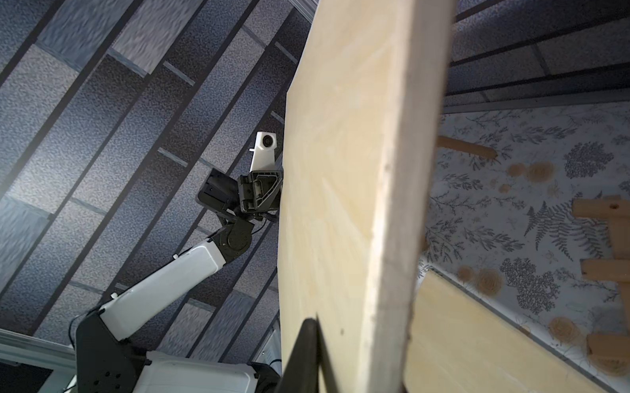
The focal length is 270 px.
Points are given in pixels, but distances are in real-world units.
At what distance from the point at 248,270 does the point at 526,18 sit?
84.4 centimetres

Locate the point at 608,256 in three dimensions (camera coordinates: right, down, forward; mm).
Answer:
(360, 69, 294)

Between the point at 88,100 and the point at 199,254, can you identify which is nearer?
the point at 199,254

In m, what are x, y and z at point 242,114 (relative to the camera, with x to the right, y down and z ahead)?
(-0.188, -0.206, 0.719)

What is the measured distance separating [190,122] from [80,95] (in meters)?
0.205

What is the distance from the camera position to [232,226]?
52.4 centimetres

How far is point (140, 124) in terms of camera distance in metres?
0.651

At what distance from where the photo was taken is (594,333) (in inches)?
11.01

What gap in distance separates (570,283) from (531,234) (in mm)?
79

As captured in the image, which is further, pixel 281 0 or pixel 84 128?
pixel 281 0

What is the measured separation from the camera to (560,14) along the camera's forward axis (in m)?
0.358

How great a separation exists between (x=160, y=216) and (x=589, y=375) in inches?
32.44

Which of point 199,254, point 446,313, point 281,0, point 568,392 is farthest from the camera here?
point 281,0

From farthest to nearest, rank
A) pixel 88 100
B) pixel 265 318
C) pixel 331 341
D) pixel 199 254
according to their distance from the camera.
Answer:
pixel 265 318 > pixel 88 100 > pixel 199 254 > pixel 331 341

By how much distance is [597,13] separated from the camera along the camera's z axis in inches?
12.86

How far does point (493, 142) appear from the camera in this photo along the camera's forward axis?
50.1 centimetres

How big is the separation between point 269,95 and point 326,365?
0.733m

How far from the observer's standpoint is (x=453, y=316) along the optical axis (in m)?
0.415

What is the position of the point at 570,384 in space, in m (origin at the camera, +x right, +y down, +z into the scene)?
(0.283, 0.195, 0.276)

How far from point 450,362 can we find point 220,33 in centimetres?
79.5

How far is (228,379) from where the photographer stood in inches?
19.61

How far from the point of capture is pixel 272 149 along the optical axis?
1.661 ft

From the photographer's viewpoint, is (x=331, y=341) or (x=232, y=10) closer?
(x=331, y=341)
